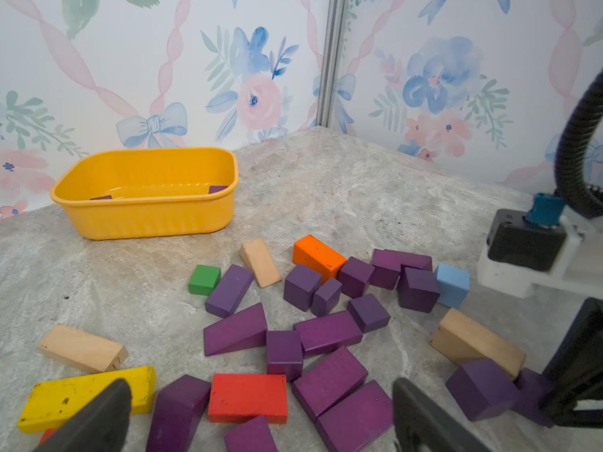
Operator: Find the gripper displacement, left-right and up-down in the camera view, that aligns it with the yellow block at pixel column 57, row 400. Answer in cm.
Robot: Left 15.6 centimeters; down 11.0 centimeters.
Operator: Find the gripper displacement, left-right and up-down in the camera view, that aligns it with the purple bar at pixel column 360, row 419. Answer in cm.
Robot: Right 7.2 centimeters; down 11.5 centimeters.
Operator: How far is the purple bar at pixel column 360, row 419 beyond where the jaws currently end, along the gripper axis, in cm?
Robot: 5.8 centimeters.
